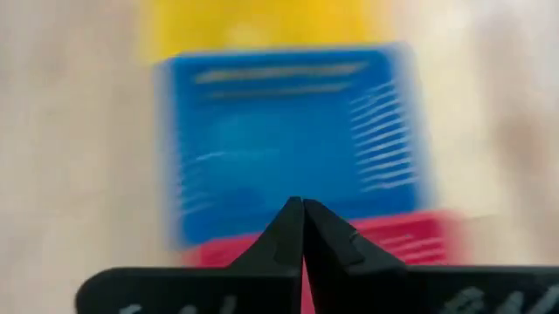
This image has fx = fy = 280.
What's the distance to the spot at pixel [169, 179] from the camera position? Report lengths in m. 0.211
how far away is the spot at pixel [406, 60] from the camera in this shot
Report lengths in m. 0.255
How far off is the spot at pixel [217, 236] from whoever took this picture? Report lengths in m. 0.204
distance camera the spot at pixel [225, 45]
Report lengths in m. 0.232
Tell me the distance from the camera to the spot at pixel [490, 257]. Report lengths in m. 0.238
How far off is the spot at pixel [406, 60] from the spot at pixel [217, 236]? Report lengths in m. 0.223
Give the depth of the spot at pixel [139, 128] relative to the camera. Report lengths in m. 0.215
